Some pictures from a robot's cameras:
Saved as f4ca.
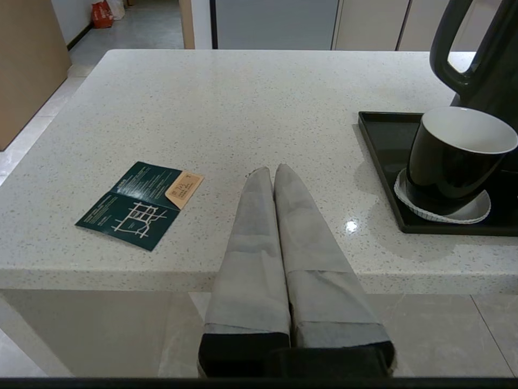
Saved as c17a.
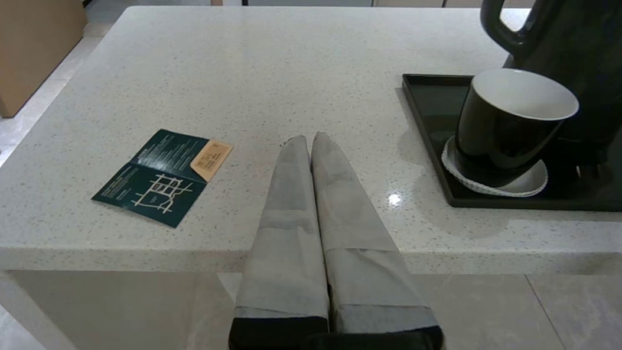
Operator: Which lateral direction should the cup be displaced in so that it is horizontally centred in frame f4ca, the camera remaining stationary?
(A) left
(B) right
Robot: A
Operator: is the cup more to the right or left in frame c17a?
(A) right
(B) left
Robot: A
